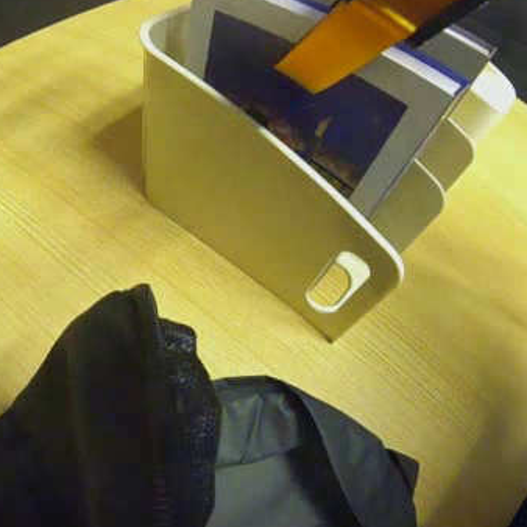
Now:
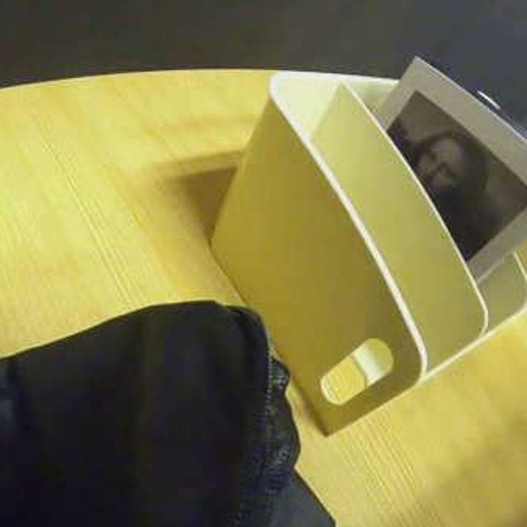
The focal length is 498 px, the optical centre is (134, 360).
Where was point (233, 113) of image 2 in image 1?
[110, 52]
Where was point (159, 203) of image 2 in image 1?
[79, 174]
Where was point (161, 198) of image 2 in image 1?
[78, 168]
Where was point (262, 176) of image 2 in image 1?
[169, 120]
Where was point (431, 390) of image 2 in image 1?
[416, 263]
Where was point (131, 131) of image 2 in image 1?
[17, 110]
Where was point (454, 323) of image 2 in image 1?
[409, 206]
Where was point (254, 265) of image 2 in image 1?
[201, 207]
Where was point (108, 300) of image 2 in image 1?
[76, 295]
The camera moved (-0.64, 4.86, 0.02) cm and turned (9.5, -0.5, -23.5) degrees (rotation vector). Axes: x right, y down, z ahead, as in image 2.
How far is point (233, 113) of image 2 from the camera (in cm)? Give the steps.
Match in image 1: (110, 52)
Lens distortion: too large to triangulate
Estimated depth ≈ 57.3 cm
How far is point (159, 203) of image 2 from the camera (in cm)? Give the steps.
Match in image 1: (79, 174)
Lens distortion: too large to triangulate
Estimated depth ≈ 47.9 cm
